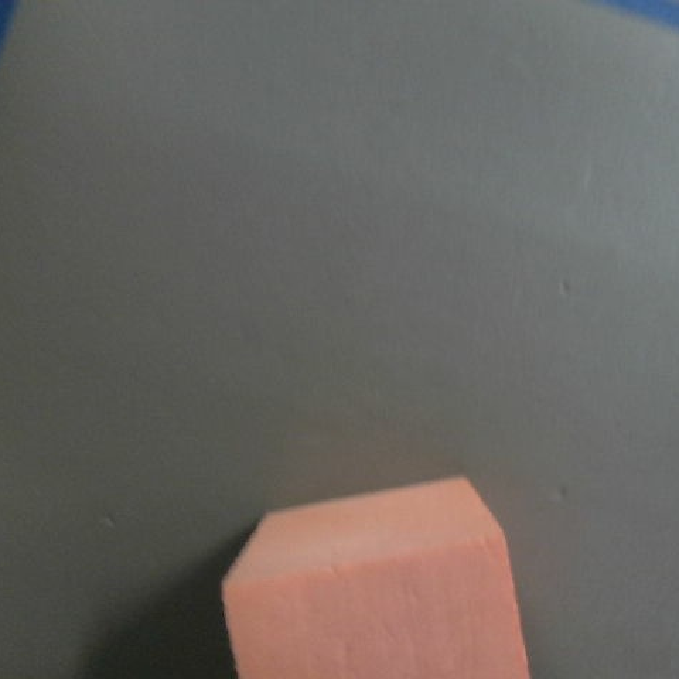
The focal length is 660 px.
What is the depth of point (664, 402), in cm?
20.9
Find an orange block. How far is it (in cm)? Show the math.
Location: (371, 587)
Edge pixels: (227, 624), (513, 574)
Size in pixels = √((513 − 227)² + (624 − 574)²) = 290 px
True size ≈ 6.2 cm
Depth = focal length × true size ÷ size in pixels = 660 × 6.2 ÷ 290 = 14.1 cm
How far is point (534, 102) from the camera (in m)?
0.207
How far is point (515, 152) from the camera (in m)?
0.207
